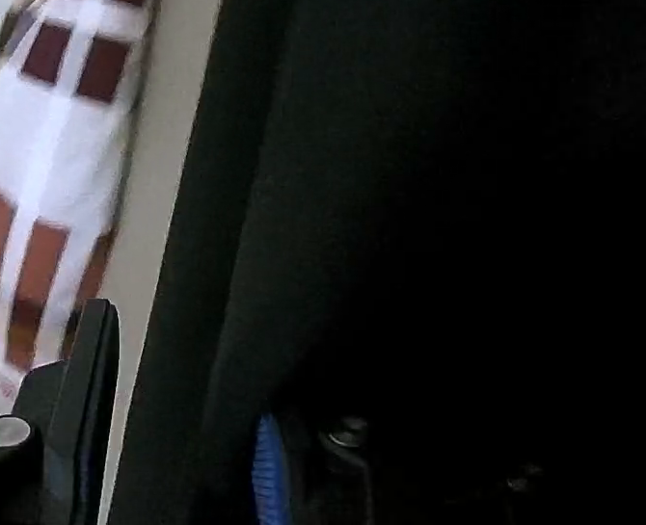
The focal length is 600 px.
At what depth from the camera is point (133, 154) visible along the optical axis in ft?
1.303

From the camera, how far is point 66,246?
414 mm

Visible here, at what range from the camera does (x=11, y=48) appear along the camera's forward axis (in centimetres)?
41.5

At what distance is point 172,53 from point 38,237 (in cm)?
18.3

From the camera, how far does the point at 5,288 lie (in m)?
0.429

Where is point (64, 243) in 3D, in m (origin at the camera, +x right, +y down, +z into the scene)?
(-0.193, -0.011, 0.412)

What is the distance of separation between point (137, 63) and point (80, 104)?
1.97 inches

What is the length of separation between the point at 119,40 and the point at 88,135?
71 mm

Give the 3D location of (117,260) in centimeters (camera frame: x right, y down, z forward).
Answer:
(-14.9, 0.0, 41.0)

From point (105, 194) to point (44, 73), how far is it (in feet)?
0.331

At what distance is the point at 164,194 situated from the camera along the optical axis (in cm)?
31.6

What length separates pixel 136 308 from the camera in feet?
1.125

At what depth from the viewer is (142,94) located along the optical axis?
1.287 feet

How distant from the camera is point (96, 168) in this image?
39.3cm

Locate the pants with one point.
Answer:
[558,139]
